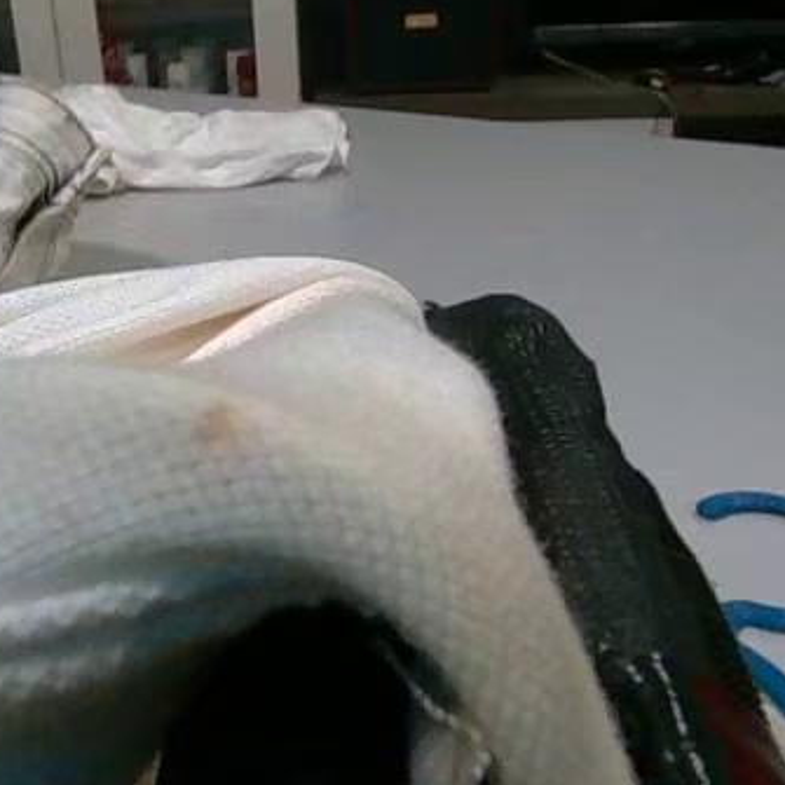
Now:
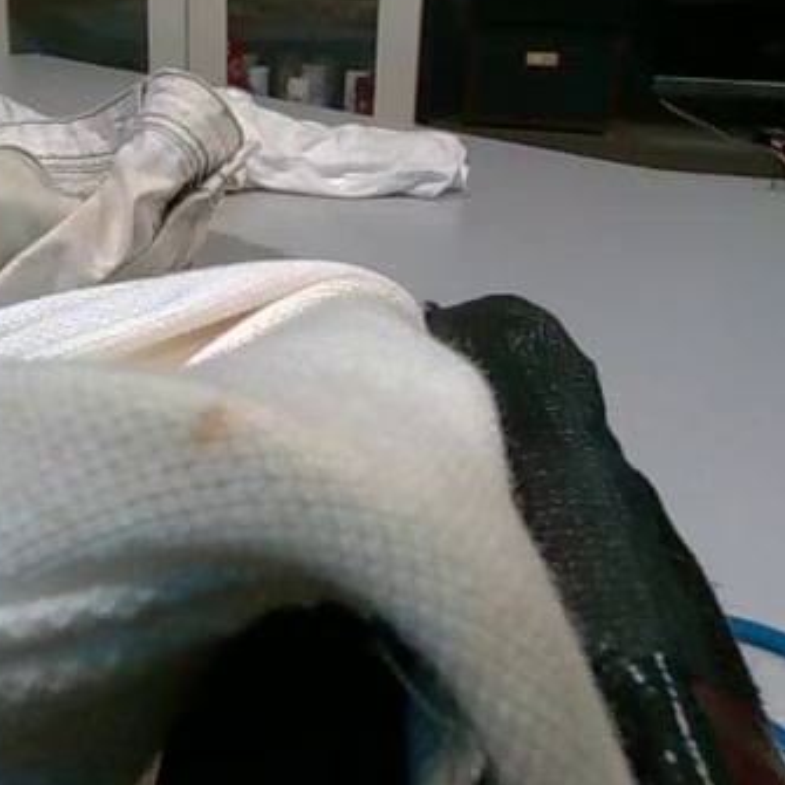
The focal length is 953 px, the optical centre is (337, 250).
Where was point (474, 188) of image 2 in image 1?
[356, 165]
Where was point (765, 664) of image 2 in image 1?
hidden
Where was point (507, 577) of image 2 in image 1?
on the gripper
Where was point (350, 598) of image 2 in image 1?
on the gripper
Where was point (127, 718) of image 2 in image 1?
on the gripper
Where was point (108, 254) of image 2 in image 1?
out of view
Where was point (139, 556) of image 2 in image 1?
on the gripper
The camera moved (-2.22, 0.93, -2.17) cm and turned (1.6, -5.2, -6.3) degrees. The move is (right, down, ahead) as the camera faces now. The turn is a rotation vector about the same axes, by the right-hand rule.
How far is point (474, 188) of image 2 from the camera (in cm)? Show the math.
In image 1: (356, 165)
Lens distortion: small
With the camera's turn undone = (356, 165) rotated by (-1.6, 5.2, 6.3) degrees = (450, 199)
Shift in x = 450 − 474 = -24 px
Pixels from centre = 450 − 337 = 113 px
Depth = (focal length × move right − pixels from centre × move ahead) / shift = (953 × (-2.22) − 113 × (-2.17)) / (-24) = (-2115.66 − (-245.21)) / (-24) = -1870.45 / (-24) = 77.9 cm
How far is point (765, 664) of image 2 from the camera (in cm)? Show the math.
In image 1: hidden, so can't triangulate
Depth by eye ≈ 25.0 cm
